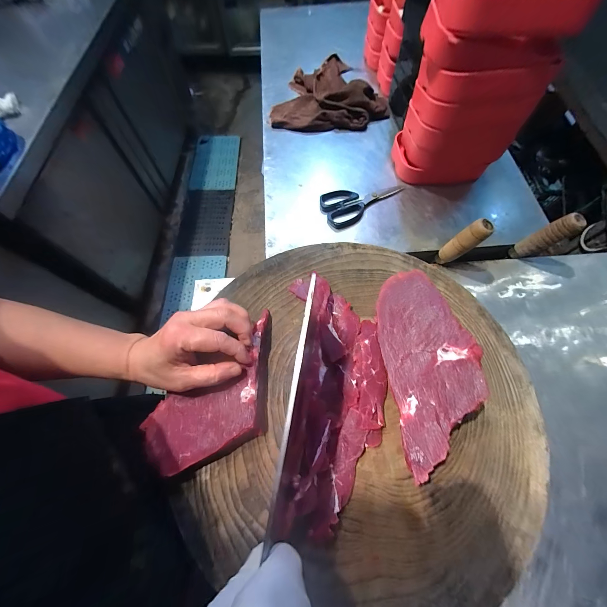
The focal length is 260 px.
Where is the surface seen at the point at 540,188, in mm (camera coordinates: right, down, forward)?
(1090, -529, 1181)

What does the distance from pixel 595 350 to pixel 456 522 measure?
1.193 ft

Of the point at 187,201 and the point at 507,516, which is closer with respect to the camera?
the point at 507,516

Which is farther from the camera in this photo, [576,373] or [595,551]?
[576,373]

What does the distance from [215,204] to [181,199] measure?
210 millimetres

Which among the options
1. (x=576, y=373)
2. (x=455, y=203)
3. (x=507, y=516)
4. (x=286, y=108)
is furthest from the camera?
(x=286, y=108)

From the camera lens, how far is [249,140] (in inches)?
68.27

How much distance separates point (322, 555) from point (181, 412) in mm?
189

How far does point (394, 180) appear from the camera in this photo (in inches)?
20.82

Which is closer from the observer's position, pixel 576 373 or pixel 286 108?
pixel 576 373

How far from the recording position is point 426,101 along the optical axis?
0.423 m

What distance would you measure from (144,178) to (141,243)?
285 millimetres

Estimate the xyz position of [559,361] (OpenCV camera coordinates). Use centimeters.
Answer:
(39.2, 8.8, 39.3)

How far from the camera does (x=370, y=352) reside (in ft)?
0.973

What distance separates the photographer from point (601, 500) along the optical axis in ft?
1.068

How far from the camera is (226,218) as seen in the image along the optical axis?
1.464m

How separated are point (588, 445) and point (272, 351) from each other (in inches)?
17.74

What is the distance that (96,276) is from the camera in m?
0.820

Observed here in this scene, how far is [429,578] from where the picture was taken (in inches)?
8.92

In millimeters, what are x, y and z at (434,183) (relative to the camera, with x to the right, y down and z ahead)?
(265, -243, 520)

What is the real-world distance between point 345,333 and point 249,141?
6.132ft

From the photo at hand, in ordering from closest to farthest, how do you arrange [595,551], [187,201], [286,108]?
[595,551]
[286,108]
[187,201]

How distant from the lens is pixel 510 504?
245mm
